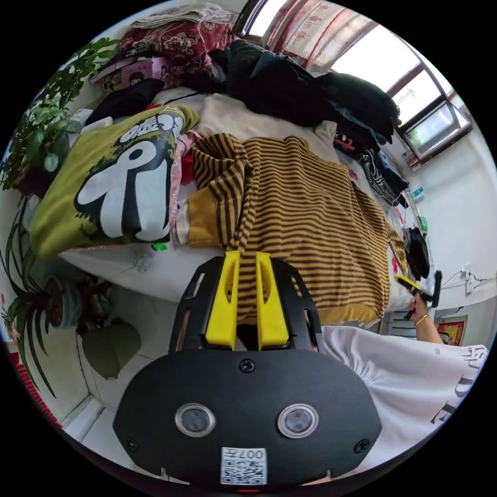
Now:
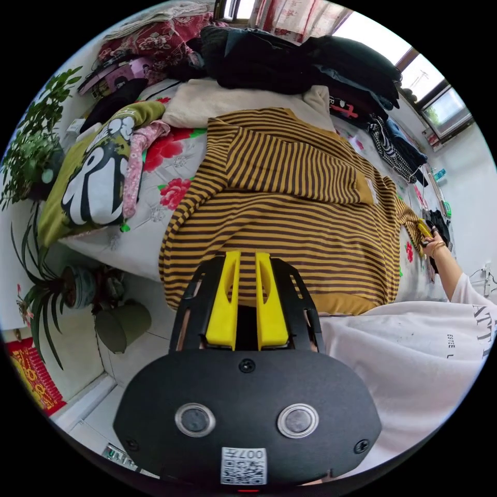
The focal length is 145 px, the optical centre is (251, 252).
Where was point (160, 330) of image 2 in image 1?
[151, 352]
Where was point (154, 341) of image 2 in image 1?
[145, 363]
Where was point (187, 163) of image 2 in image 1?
hidden
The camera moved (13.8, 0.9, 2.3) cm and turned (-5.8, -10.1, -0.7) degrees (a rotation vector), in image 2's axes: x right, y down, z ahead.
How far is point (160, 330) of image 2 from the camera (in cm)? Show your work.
In image 1: (151, 352)
Lens distortion: too large to triangulate
Estimated depth ≈ 92.9 cm
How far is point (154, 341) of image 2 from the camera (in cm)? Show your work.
In image 1: (145, 363)
Lens distortion: too large to triangulate
Estimated depth ≈ 87.9 cm
